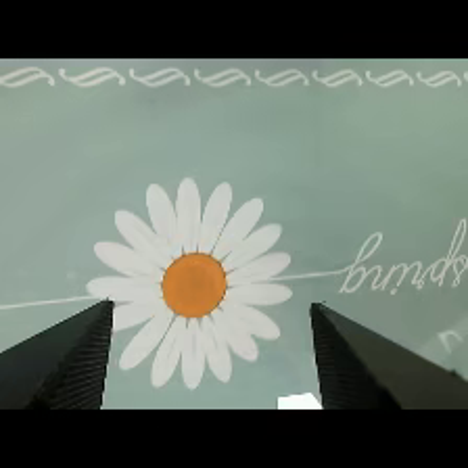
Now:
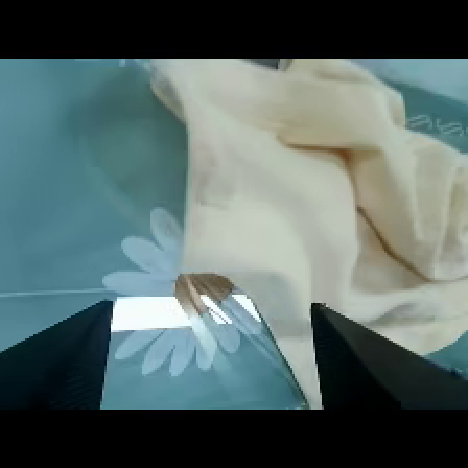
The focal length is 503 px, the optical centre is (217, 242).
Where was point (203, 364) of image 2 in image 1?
[220, 372]
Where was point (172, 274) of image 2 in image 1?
[156, 276]
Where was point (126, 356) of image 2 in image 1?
[130, 364]
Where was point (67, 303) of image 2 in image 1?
[59, 313]
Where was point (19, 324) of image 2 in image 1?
[18, 336]
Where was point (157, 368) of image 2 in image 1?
[168, 378]
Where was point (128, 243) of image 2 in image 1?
[103, 249]
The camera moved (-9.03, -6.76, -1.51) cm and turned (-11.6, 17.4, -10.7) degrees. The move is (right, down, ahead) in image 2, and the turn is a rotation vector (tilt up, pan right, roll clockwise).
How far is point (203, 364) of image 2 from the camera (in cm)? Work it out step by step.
Same point in image 1: (220, 372)
Lens distortion: small
With the camera's turn undone = (220, 372) rotated by (11.6, -17.4, 10.7) degrees = (50, 255)
Disparity in x = 50 - 203 = -153 px
Pixels from centre = 50 - 217 = -167 px
Depth = (focal length × move right - pixels from centre × move ahead) / disparity = (503 × (-9.03) - (-167) × (-1.51)) / (-153) = (-4542.09 - 252.17) / (-153) = -4794.26 / (-153) = 31.3 cm
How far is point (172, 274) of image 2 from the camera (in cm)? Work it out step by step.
Same point in image 1: (156, 276)
Lens distortion: small
With the camera's turn undone = (156, 276) rotated by (11.6, -17.4, 10.7) degrees = (-7, 143)
Disparity in x = -7 - 172 = -179 px
Pixels from centre = -7 - 217 = -224 px
Depth = (focal length × move right - pixels from centre × move ahead) / disparity = (503 × (-9.03) - (-224) × (-1.51)) / (-179) = (-4542.09 - 338.24) / (-179) = -4880.33 / (-179) = 27.3 cm
